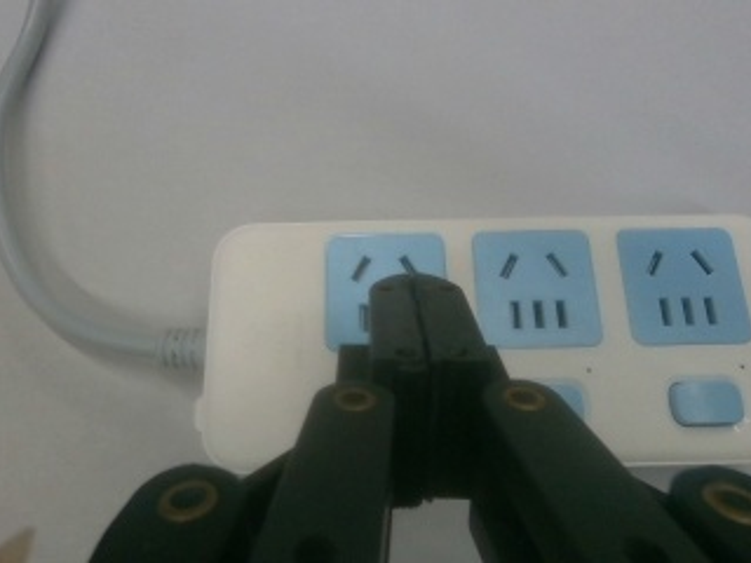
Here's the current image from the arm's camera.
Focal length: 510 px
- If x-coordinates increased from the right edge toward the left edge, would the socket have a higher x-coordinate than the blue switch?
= yes
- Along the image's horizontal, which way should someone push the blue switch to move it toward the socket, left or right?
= left
